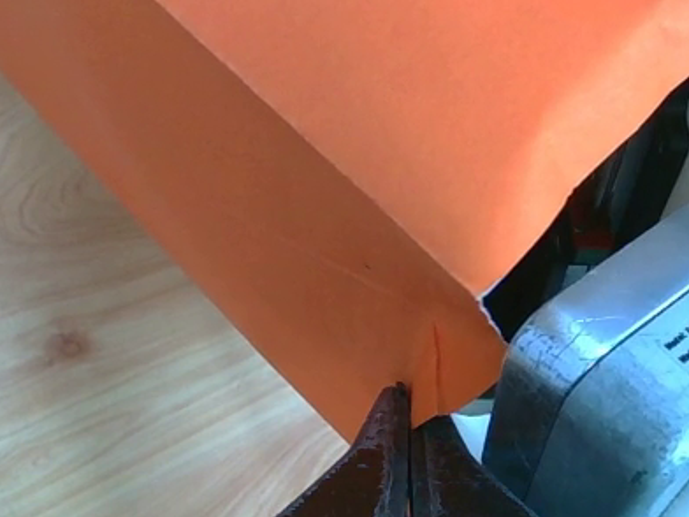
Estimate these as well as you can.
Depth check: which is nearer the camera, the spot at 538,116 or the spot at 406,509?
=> spot at 406,509
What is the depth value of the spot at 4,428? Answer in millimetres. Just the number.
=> 284
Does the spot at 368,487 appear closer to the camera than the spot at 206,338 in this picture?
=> Yes.
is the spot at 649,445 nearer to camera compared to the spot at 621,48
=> Yes.
